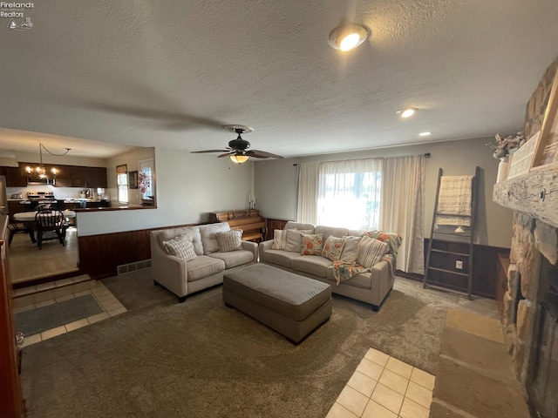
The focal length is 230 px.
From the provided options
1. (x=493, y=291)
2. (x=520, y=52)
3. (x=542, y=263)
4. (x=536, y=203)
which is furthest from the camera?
(x=493, y=291)

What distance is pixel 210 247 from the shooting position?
3.91 m

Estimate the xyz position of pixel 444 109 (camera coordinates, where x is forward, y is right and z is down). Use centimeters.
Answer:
(216, 158, -95)

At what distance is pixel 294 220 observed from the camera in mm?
5438

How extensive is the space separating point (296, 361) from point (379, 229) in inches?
115

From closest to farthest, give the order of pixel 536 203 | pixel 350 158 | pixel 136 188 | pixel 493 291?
1. pixel 536 203
2. pixel 493 291
3. pixel 350 158
4. pixel 136 188

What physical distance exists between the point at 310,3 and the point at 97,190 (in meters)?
9.77

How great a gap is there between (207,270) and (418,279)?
11.5 feet

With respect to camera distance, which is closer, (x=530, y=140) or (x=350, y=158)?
(x=530, y=140)

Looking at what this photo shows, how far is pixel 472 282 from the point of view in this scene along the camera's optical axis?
11.3 feet

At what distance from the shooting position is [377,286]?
2873 millimetres

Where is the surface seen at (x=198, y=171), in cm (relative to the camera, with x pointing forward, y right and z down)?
(510, -182, -84)

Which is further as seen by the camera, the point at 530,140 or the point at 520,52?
the point at 530,140

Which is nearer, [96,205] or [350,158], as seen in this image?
[350,158]

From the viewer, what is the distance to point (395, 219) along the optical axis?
4023mm

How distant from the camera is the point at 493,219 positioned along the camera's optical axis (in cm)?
329

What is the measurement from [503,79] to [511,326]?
2017 millimetres

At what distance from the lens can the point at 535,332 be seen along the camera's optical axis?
60.7 inches

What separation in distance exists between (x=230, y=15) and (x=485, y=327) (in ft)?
10.8

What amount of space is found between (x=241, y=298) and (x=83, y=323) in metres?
1.80

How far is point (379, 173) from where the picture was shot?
4.19 metres

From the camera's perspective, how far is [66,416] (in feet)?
5.06

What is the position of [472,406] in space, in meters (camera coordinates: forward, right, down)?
(1.45, 1.24, 1.27)
